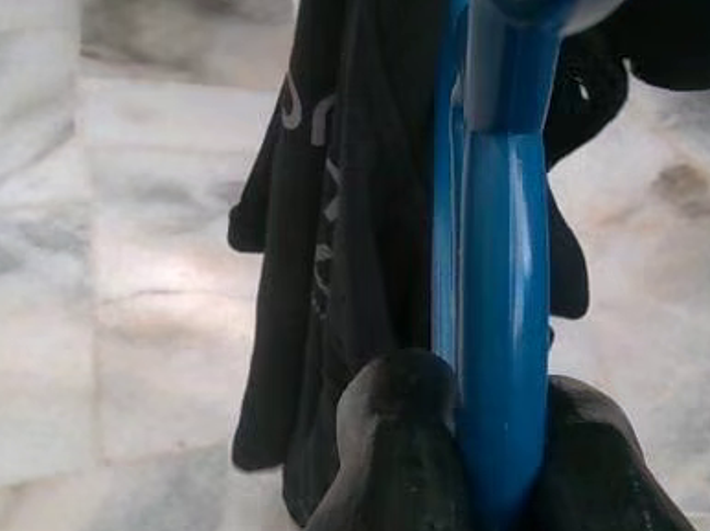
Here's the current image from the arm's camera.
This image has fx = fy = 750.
Check whether the distance from the camera to the blue bar at pixel (501, 320) is below 200 millimeters. Yes or no?
Yes.

What is the distance between the surface at (523, 210) and the surface at (28, 35), measured point to point? Use millimeters. Tell me briefly.
Around 1215 millimeters, point to point.

Need depth of the surface at (501, 359) from the camera. Use millimeters. Tell me briefly.
72 millimeters from the camera.

